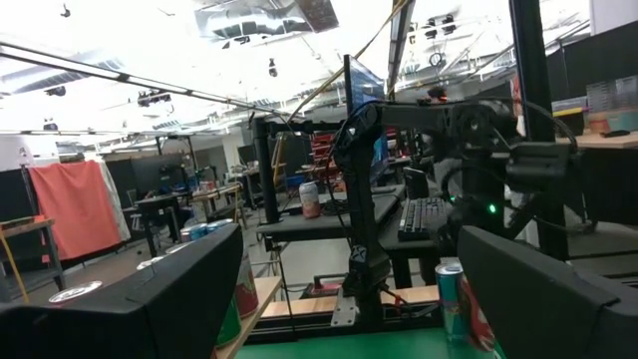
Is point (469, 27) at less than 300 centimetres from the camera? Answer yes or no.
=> No.
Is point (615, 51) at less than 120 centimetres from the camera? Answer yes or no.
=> No.
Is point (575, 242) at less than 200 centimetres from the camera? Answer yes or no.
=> No.
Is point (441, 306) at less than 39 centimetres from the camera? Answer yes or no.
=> No.
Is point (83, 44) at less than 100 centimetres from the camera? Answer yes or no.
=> No.
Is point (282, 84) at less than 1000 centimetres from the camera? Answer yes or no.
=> Yes.
